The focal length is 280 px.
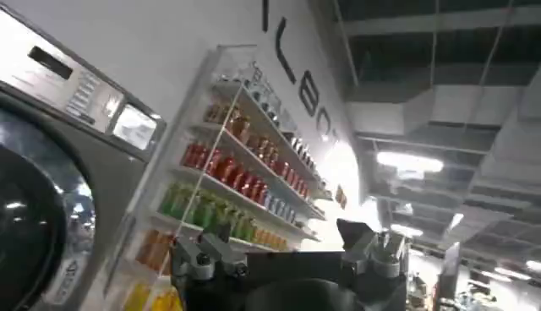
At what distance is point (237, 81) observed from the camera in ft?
5.90

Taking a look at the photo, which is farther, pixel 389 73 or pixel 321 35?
pixel 389 73

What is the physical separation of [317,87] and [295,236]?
200.2 cm

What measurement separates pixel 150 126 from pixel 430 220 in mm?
8552

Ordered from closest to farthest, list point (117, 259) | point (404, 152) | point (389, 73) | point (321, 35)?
1. point (117, 259)
2. point (321, 35)
3. point (389, 73)
4. point (404, 152)

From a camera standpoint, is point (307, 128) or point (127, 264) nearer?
point (127, 264)

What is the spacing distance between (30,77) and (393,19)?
12.584 ft

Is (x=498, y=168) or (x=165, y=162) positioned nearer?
(x=165, y=162)

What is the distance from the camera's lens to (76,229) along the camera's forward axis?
0.60 meters

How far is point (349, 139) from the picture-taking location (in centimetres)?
548.0

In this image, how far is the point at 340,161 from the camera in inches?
204.22

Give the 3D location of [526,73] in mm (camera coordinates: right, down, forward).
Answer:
(3351, -1155, 3682)

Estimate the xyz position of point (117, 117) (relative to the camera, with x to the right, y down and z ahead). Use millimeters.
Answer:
(-354, -98, 631)

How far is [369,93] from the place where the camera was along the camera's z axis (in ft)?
15.14

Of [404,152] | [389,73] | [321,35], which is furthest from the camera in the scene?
[404,152]

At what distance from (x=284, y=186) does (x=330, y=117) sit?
2156 mm

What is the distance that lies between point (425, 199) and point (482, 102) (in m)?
3.53

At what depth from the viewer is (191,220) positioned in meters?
1.68

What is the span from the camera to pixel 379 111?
4.67 metres

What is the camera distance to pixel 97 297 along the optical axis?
1414mm

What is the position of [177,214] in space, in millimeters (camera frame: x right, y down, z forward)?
(-557, 305, 1608)

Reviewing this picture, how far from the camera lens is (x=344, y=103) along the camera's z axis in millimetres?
4840

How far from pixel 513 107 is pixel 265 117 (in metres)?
4.06
